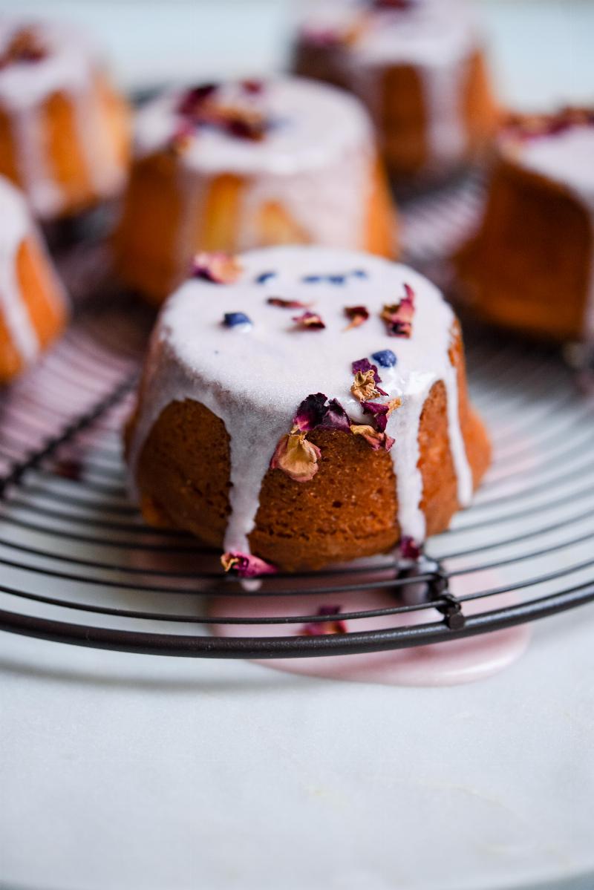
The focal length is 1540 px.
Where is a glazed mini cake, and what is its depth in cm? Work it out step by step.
Position in the image: (305, 410)
Edge pixels: (134, 412), (468, 407)
Apparent span = √((468 - 134)² + (412 - 407)²) = 334 px
Physical span ≈ 6.8 cm
Depth = focal length × physical span / apparent span = 1540 × 6.8 / 334 = 31.4 cm
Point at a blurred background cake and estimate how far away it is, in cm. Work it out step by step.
Position in the image: (249, 177)
Edge pixels: (126, 204), (375, 151)
Apparent span = √((375 - 126)² + (204 - 151)²) = 255 px
Physical span ≈ 6.7 cm
Depth = focal length × physical span / apparent span = 1540 × 6.7 / 255 = 40.5 cm
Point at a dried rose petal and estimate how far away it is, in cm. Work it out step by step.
Position in the image: (246, 564)
Edge pixels: (221, 559), (277, 571)
Apparent span = √((277 - 221)² + (571 - 559)²) = 57 px
Physical span ≈ 1.2 cm
Depth = focal length × physical span / apparent span = 1540 × 1.2 / 57 = 32.4 cm
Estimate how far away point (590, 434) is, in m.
0.378
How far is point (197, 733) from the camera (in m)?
0.294
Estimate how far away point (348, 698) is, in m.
0.302
